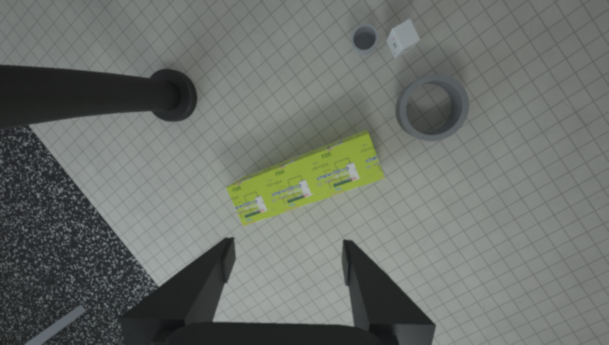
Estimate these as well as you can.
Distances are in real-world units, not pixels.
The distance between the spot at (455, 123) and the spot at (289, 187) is 25.8 cm.
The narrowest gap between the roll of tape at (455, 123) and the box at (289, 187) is 5.0 cm.
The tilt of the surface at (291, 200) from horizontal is 0°.
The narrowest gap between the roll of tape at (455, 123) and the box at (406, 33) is 4.4 cm.
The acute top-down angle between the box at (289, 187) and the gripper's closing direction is 23°.
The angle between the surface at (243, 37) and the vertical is 90°.
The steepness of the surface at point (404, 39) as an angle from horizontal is 0°.
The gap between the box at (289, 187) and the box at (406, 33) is 11.6 cm.
